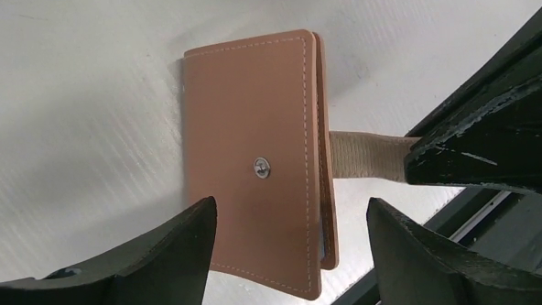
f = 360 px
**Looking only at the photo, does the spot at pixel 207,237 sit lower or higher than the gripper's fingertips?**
lower

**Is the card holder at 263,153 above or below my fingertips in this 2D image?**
above

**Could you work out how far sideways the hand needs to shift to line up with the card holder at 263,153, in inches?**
left 0.4 in

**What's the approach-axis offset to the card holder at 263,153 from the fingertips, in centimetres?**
1.4 cm

